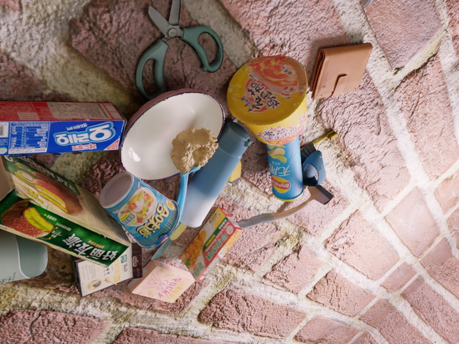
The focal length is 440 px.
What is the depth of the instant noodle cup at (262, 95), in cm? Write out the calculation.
Edge pixels: (268, 55), (268, 145)
Actual size across the line of sight ≈ 15.8 cm
Size in the image = 145 - 55 = 90 px
Distance = focal length * actual size / size in the image = 440 * 15.8 / 90 = 77.2 cm
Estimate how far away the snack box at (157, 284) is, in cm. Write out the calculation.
Edge pixels: (128, 286), (194, 281)
Actual size across the line of sight ≈ 15.4 cm
Size in the image = sqrt((194 - 128)^2 + (286 - 281)^2) = 66 px
Distance = focal length * actual size / size in the image = 440 * 15.4 / 66 = 102.7 cm
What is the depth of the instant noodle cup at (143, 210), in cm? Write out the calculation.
Edge pixels: (99, 201), (184, 201)
Actual size across the line of sight ≈ 14.0 cm
Size in the image = 184 - 99 = 85 px
Distance = focal length * actual size / size in the image = 440 * 14.0 / 85 = 72.5 cm
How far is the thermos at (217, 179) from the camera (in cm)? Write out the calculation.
Edge pixels: (242, 126), (182, 223)
Actual size across the line of sight ≈ 21.9 cm
Size in the image = sqrt((242 - 182)^2 + (223 - 126)^2) = 114 px
Distance = focal length * actual size / size in the image = 440 * 21.9 / 114 = 84.5 cm
